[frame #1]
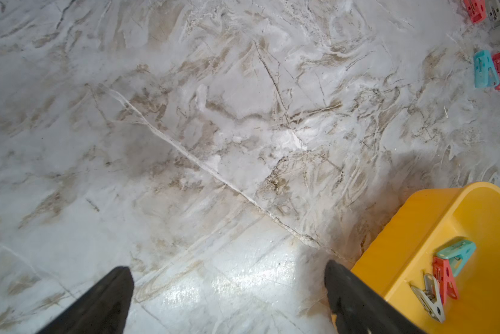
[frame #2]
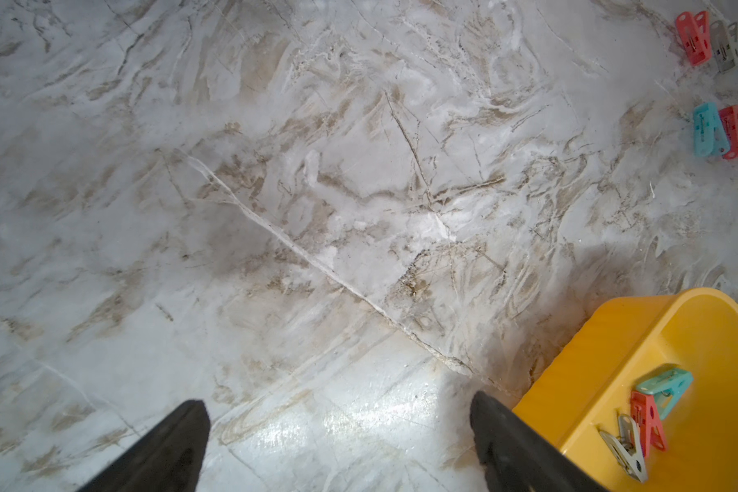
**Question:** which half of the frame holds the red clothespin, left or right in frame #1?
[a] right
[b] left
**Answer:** a

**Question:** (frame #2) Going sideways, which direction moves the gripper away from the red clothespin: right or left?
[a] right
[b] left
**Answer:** b

